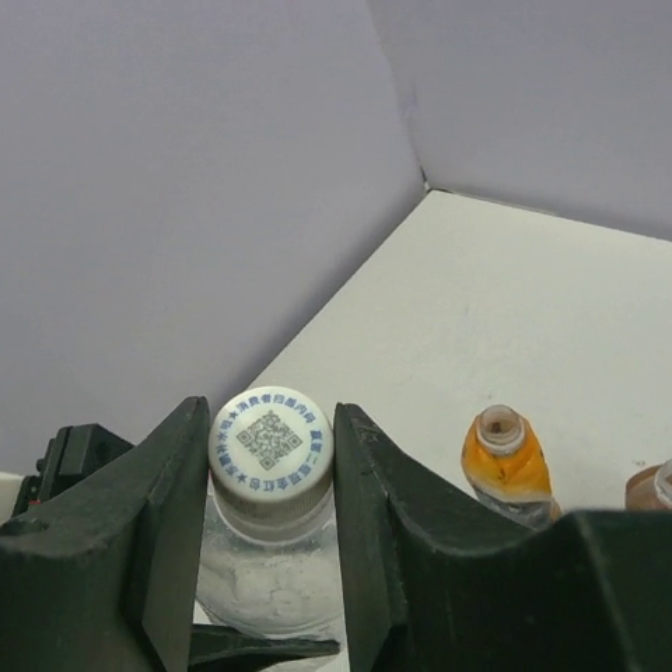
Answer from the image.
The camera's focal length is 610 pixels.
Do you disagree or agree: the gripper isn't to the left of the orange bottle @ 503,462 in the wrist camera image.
Disagree.

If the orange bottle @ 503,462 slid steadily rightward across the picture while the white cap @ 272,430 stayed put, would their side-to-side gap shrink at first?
No.

